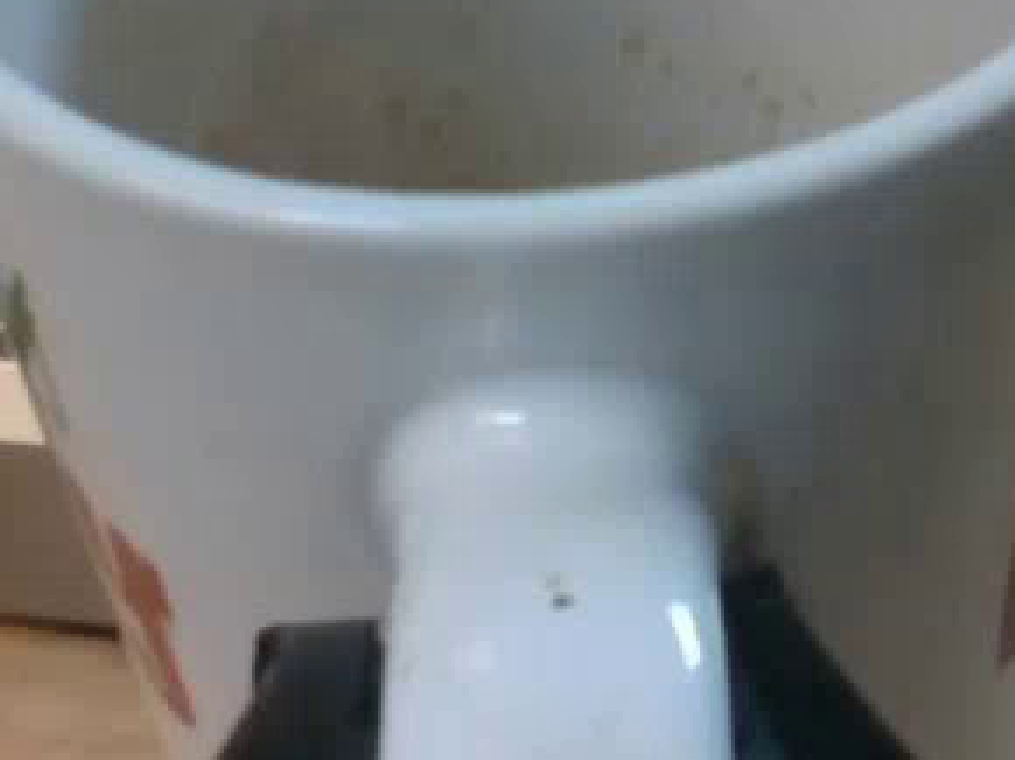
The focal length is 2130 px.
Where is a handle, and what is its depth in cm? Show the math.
Location: (558, 716)
Edges: (383, 724), (729, 724)
Size in the image = 729 − 383 = 346 px
Physical size ≈ 1.5 cm
Distance from the camera = focal length × physical size ÷ size in the image = 2130 × 1.5 ÷ 346 = 9.2 cm
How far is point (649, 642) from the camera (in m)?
0.099
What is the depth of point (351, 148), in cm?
18.8
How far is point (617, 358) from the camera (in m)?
0.114
